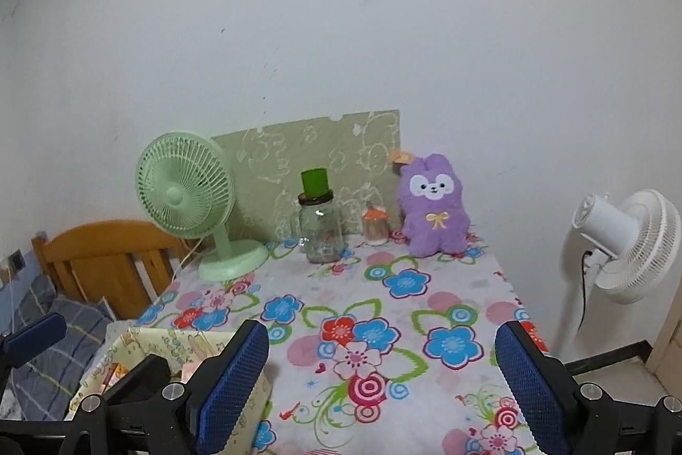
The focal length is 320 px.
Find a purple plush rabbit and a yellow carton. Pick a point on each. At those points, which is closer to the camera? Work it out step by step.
Purple plush rabbit: pixel (437, 225), depth ≈ 61.9 cm
Yellow carton: pixel (181, 348), depth ≈ 32.3 cm
Depths: 32.3 < 61.9
Closer: yellow carton
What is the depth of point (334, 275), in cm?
60.8
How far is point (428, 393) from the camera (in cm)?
33.9
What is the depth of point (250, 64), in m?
0.61
